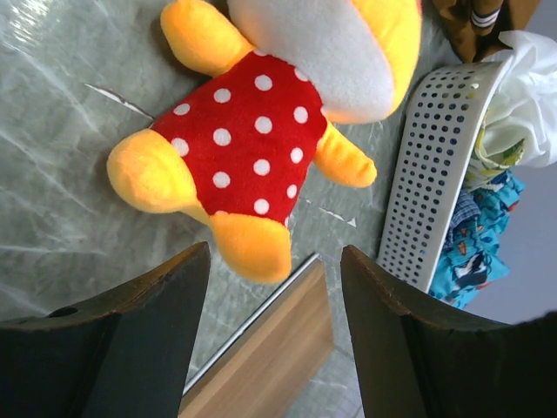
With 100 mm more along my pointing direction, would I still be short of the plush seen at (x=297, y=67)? No.
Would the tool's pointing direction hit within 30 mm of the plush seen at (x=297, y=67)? No.
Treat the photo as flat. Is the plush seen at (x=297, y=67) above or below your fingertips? Above.
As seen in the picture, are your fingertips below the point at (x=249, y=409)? No.
